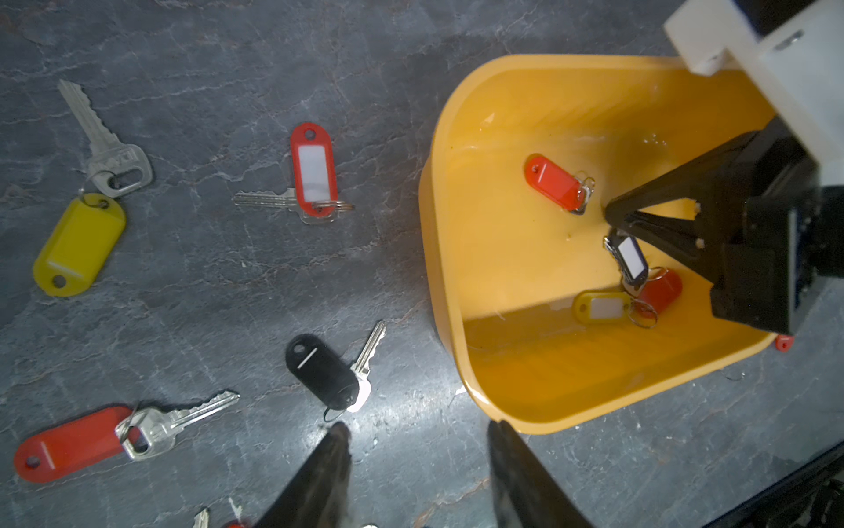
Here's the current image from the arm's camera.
To reach the yellow-tagged key @ (86, 233), does the red tag @ (312, 152) need to go left or right, judging by the image? Answer in JSON. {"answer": "left"}
The yellow-tagged key @ (86, 233) needs to end up where the red-tagged key @ (77, 444) is; how far left/right, up/down and forward/back should it go by the camera's axes? I need it in centimeters. Use signs: + is right and up and forward. Answer in JSON. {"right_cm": -0.7, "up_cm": -9.5, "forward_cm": 0.2}
one word, left or right: which side of the black-tagged key @ (314, 364) is the yellow tag @ (599, 306) on in the picture? Answer in JSON. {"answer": "right"}
In this wrist-camera image, is the yellow-tagged key @ (86, 233) farther from the camera than the yellow tag @ (599, 306) or closer to it? Answer in JSON. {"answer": "closer"}
Does the width of the red tag @ (312, 152) exceed 5 centimeters? Answer in JSON. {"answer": false}
If the robot picked up the yellow-tagged key @ (86, 233) and carried it over to the red tag @ (312, 152), would it move up or down in the image? Answer in JSON. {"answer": "up"}
Toward the yellow-tagged key @ (86, 233), does the black-tagged key @ (314, 364) need to move up or down in the image? Answer in JSON. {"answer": "up"}
